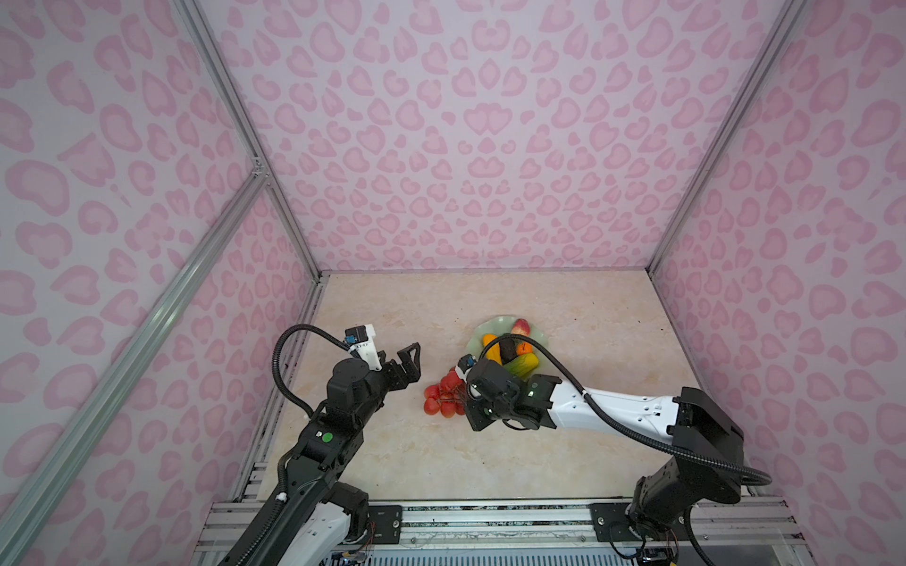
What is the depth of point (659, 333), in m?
1.066
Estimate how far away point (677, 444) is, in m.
0.427
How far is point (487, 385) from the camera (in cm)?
63.0
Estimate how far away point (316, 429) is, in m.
0.548
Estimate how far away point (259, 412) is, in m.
0.961
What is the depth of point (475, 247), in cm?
119.4
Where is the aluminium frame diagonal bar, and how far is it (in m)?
(257, 177), 0.914 m
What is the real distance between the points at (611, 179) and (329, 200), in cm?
83.0
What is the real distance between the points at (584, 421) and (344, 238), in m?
0.939
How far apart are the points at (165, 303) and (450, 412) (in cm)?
60.0
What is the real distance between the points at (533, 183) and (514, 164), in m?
0.086
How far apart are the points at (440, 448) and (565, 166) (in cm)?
82.0
